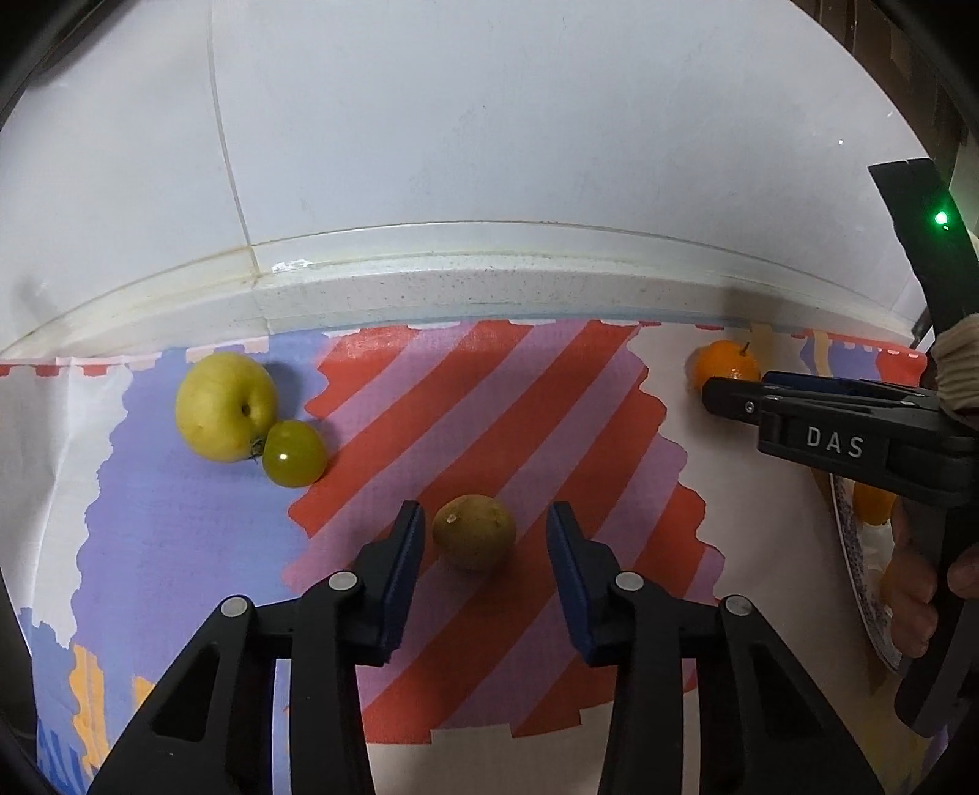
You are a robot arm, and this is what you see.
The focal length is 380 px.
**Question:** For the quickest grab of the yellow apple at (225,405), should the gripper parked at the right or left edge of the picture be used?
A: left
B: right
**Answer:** A: left

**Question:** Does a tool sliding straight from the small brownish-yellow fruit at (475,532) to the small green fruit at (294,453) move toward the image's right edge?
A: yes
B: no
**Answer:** B: no

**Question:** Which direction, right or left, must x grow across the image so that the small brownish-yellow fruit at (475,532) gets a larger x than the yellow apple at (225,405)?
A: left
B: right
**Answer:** B: right

